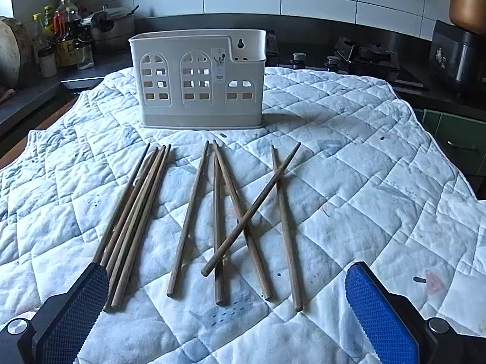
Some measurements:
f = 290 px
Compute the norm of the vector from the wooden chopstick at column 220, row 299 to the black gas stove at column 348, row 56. 0.952 metres
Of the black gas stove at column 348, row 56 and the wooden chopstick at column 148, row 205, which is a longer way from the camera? The black gas stove
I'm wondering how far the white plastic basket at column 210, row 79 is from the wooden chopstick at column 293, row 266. 0.278 metres
